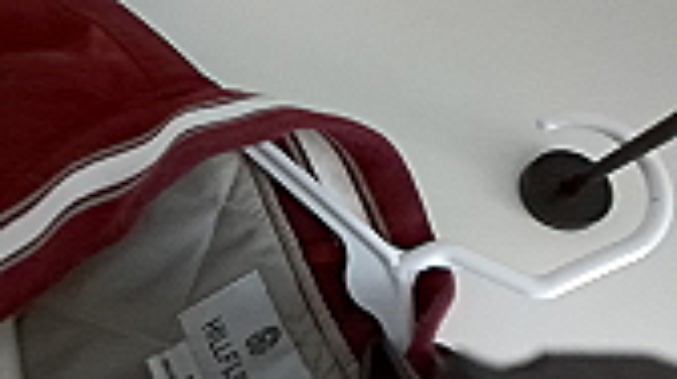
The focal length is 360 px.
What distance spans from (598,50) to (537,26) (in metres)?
0.041

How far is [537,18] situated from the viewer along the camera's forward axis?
0.237 meters

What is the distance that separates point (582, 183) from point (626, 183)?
50mm

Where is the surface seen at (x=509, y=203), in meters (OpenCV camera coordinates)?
(0.103, 0.003, 0.211)

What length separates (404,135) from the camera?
22.0 centimetres

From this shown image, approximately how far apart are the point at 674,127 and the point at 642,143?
0.014 metres

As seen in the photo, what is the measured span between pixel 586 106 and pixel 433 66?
3.87 inches

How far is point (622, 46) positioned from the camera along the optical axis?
0.766 ft

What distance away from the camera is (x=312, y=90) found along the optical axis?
226 mm

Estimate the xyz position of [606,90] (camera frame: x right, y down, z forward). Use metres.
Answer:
(0.172, -0.068, 0.227)

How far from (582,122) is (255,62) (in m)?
0.206

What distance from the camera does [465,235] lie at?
8.15 inches

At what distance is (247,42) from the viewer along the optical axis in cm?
23.4

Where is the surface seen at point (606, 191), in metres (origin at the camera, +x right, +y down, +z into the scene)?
(0.160, -0.004, 0.210)

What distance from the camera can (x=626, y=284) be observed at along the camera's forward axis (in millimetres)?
213

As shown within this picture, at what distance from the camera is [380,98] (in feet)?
0.738

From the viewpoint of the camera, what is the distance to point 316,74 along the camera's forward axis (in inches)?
9.00

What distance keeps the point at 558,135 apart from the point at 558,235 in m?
0.062
